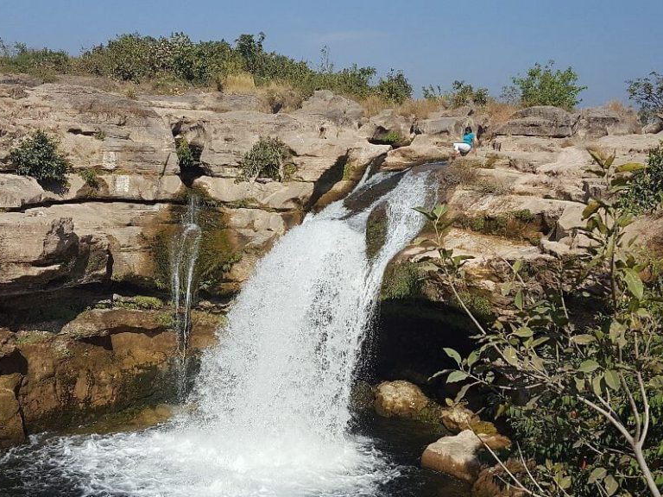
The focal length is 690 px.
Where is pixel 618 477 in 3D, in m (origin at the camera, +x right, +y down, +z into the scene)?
(2.84, 2.27, 6.80)

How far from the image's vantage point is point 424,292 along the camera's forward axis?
15264mm

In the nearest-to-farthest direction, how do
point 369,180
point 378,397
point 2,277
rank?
point 2,277
point 378,397
point 369,180

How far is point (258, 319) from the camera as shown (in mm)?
17794

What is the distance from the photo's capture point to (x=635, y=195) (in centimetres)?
1187

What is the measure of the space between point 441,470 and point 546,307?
354 inches

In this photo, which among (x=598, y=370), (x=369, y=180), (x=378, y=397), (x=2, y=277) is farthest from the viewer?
(x=369, y=180)

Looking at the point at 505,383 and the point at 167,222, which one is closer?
the point at 505,383

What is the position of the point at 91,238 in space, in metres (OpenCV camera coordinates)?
(-5.63, -0.23, 16.39)

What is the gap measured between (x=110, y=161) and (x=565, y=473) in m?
15.1

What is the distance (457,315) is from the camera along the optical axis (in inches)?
623

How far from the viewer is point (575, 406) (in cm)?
790

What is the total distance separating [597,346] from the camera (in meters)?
6.43

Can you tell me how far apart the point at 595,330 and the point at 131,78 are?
27368mm

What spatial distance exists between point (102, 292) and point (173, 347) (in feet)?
7.50

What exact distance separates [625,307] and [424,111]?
24418 mm

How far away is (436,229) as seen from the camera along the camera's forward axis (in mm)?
5639

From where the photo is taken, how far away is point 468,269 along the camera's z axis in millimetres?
14411

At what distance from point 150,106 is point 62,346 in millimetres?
9414

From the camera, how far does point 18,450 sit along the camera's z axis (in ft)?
48.2

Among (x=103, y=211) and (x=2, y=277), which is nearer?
(x=2, y=277)

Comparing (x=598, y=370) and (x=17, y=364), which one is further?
(x=17, y=364)

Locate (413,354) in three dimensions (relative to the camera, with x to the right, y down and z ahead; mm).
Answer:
(2108, 2730, 17834)
